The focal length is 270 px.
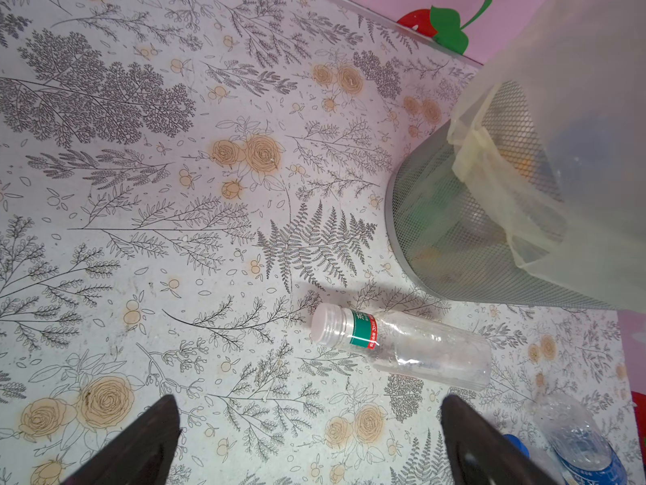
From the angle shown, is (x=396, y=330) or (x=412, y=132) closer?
(x=396, y=330)

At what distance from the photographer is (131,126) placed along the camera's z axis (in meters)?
0.259

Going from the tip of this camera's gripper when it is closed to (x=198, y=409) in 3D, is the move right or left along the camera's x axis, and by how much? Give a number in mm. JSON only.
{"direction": "left", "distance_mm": 111}

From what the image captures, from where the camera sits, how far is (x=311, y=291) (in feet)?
0.989

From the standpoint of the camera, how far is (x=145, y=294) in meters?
0.239

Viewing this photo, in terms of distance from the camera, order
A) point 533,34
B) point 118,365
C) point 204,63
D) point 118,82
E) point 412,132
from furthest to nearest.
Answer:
point 412,132, point 204,63, point 118,82, point 118,365, point 533,34

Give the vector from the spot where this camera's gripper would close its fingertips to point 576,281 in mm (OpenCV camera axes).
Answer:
(156, -32, 75)

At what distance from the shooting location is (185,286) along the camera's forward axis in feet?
0.828

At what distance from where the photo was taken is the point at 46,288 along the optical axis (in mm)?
213

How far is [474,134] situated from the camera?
21.8 cm

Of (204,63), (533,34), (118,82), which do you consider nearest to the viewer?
(533,34)

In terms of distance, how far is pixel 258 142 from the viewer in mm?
306

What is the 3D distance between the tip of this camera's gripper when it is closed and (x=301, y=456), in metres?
0.230

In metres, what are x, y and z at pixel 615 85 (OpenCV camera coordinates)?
(0.128, -0.065, 0.126)

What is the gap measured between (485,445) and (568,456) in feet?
1.650

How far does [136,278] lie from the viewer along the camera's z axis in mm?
238

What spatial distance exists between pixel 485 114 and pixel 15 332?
39.1cm

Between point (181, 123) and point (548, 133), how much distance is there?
0.981ft

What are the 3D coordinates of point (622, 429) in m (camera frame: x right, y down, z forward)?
(0.526, 0.306, 0.481)

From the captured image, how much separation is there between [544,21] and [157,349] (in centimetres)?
35.4

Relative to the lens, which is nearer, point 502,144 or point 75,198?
point 502,144

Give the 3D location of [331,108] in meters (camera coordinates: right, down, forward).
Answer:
(0.011, -0.161, 0.355)

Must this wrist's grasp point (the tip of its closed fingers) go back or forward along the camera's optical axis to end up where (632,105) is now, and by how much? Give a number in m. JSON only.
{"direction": "forward", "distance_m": 0.029}

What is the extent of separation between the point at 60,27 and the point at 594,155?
0.416 m

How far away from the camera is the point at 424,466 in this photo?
318 millimetres

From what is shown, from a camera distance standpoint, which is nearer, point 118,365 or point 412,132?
point 118,365
